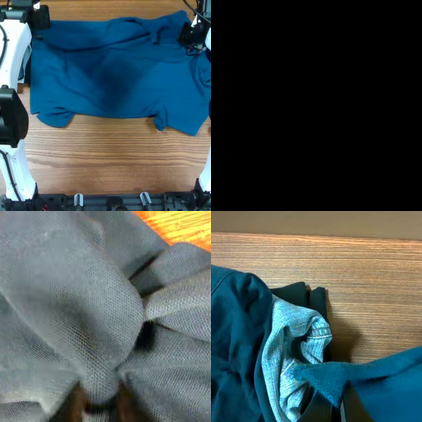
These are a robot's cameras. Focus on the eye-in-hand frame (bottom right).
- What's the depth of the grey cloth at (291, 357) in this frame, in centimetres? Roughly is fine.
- About 17 cm from the camera.
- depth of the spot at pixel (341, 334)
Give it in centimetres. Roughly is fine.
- That's 26 cm.
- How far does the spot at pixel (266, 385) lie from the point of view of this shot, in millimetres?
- Its depth is about 161 mm.
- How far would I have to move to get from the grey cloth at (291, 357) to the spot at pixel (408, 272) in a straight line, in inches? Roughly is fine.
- Close to 8 in.
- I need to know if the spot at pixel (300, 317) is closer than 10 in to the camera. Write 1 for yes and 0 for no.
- 1
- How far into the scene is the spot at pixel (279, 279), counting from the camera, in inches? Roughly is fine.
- Roughly 11 in from the viewpoint.
